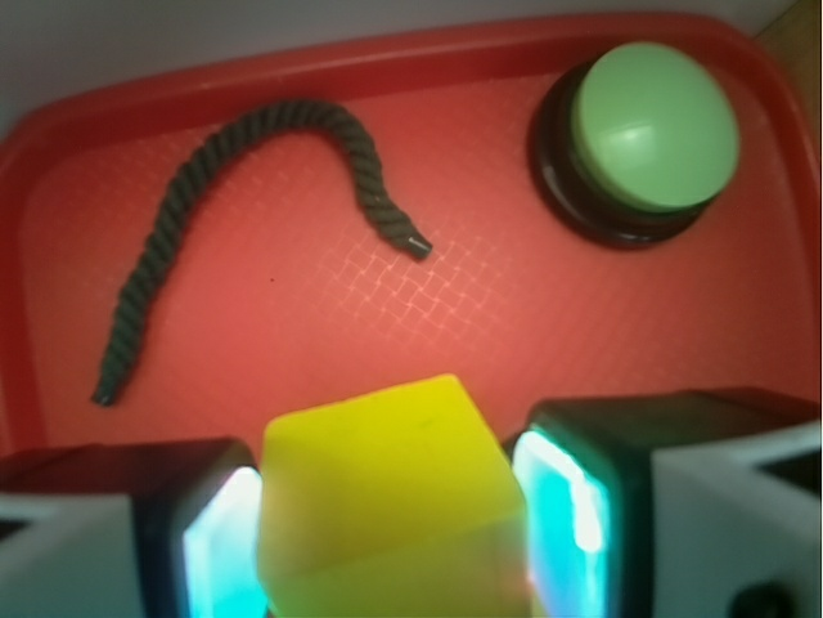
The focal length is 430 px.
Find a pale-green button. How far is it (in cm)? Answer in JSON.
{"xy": [656, 138], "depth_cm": 15.6}
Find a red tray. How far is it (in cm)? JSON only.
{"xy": [287, 309], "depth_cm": 18.1}
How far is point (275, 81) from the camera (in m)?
0.172
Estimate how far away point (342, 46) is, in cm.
17.2
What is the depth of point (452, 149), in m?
0.188
